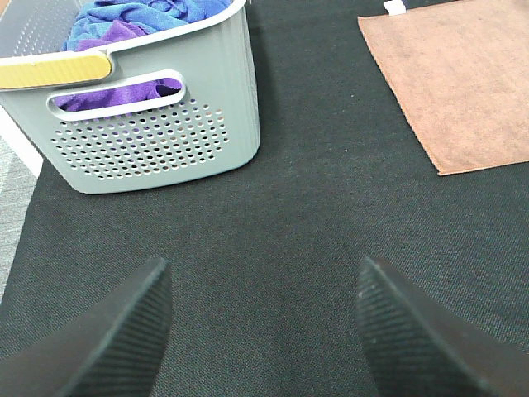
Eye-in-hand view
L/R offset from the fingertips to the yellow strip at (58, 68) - 16.0 cm left
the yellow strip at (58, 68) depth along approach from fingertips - 23.9 cm
